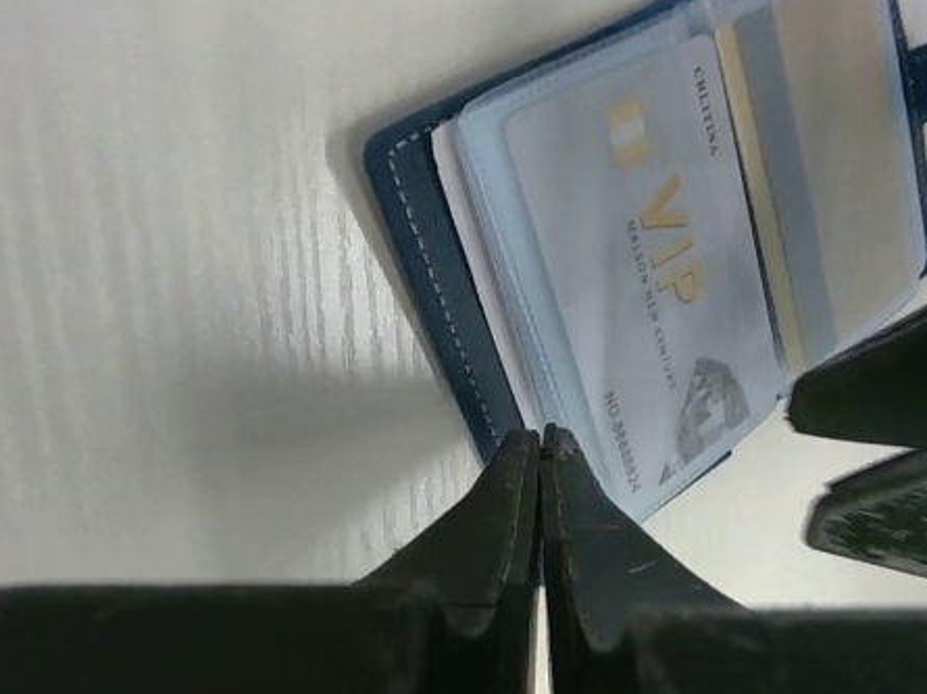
(1) If the hand keeps moving straight where it points, how far until the fingertips are level with the silvery credit card marked VIP seen at [661, 251]? [metres]
Solution: About 0.049 metres.
(2) Along the gripper's pointing direction, how far is the fingertip plane from the holder seen at [432, 261]? [metres]
Solution: About 0.027 metres.
(3) Is the robot's tool lined up with the silvery credit card marked VIP seen at [661, 251], allowing 0.05 metres of error?
Solution: Yes.
